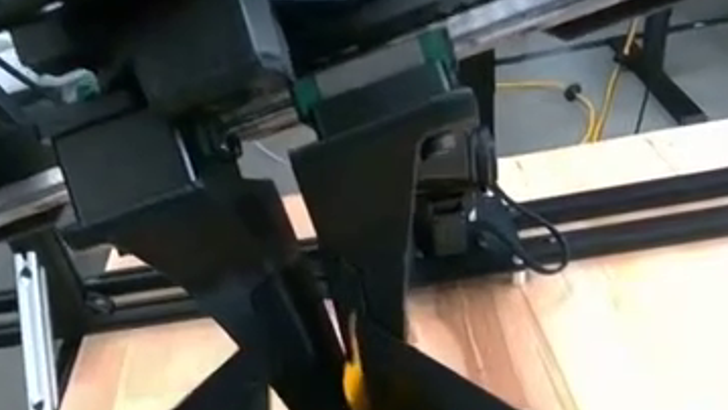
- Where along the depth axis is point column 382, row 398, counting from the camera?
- roughly 10.2 centimetres
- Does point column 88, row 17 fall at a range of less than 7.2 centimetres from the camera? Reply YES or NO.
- NO
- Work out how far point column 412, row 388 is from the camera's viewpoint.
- roughly 8.9 centimetres
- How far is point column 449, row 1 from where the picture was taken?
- roughly 11.8 centimetres
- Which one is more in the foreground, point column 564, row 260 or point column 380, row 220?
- point column 380, row 220
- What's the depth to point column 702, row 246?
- roughly 60.5 centimetres
